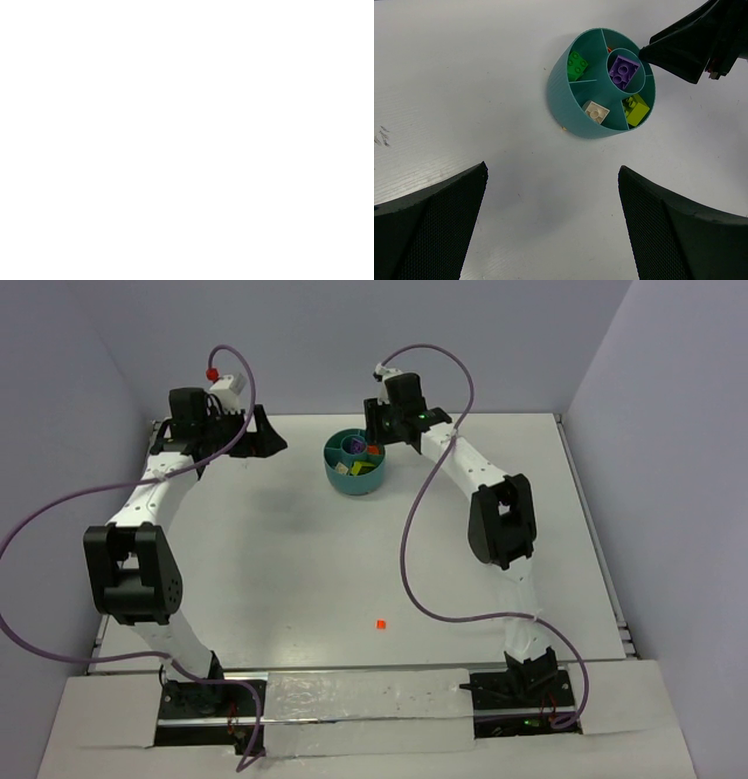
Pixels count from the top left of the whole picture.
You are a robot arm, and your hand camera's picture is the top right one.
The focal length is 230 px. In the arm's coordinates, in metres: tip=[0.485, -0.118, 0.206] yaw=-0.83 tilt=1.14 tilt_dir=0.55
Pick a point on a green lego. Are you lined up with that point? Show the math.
Green lego: at (576, 65)
Spot straight below the gripper: (504, 180)
Gap right in the image ≈ 0.088 m
Gap up in the image ≈ 0.172 m
Image right, in the arm's axes = (cos(yaw), sin(yaw)) = (cos(-0.83), sin(-0.83)) = (0.675, -0.738)
Image up, in the arm's axes = (-sin(yaw), cos(yaw)) = (0.738, 0.675)
Move = gap right × image right + gap up × image up = 0.088 × (0.675, -0.738) + 0.172 × (0.738, 0.675) = (0.186, 0.051) m
Goal = tip + move = (0.485, -0.118) + (0.186, 0.051) = (0.671, -0.067) m
Distance to move = √(0.186² + 0.051²) = 0.193 m
Lined up (within 0.02 m)? 0.193 ≥ 0.02, so no
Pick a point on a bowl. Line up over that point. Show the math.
Bowl: at (566, 111)
Spot straight below the gripper: (504, 180)
Gap right in the image ≈ 0.067 m
Gap up in the image ≈ 0.091 m
Image right, in the arm's axes = (cos(yaw), sin(yaw)) = (cos(-0.83), sin(-0.83)) = (0.675, -0.738)
Image up, in the arm's axes = (-sin(yaw), cos(yaw)) = (0.738, 0.675)
Move = gap right × image right + gap up × image up = 0.067 × (0.675, -0.738) + 0.091 × (0.738, 0.675) = (0.112, 0.012) m
Goal = tip + move = (0.485, -0.118) + (0.112, 0.012) = (0.597, -0.106) m
Distance to move = √(0.112² + 0.012²) = 0.113 m
Lined up to begin with (within 0.02 m)? 0.113 ≥ 0.02, so no
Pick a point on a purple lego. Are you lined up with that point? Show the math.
Purple lego: at (624, 70)
Spot straight below the gripper: (504, 180)
Gap right in the image ≈ 0.129 m
Gap up in the image ≈ 0.144 m
Image right, in the arm's axes = (cos(yaw), sin(yaw)) = (cos(-0.83), sin(-0.83)) = (0.675, -0.738)
Image up, in the arm's axes = (-sin(yaw), cos(yaw)) = (0.738, 0.675)
Move = gap right × image right + gap up × image up = 0.129 × (0.675, -0.738) + 0.144 × (0.738, 0.675) = (0.193, 0.002) m
Goal = tip + move = (0.485, -0.118) + (0.193, 0.002) = (0.678, -0.116) m
Distance to move = √(0.193² + 0.002²) = 0.193 m
Lined up (within 0.02 m)? 0.193 ≥ 0.02, so no
